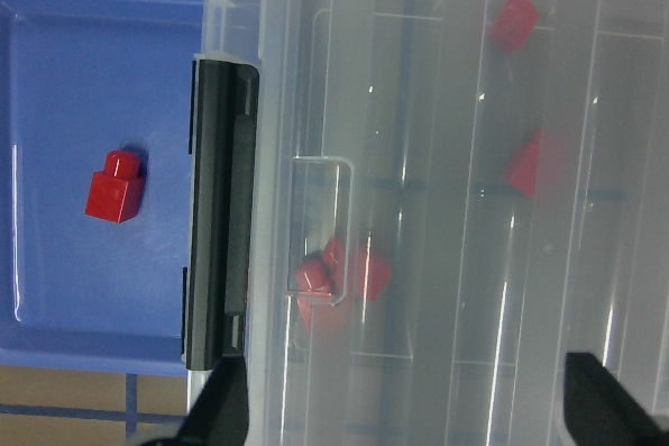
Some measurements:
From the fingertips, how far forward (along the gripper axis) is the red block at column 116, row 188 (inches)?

10.9

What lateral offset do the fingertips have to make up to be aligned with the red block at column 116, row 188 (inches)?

left by 8.7

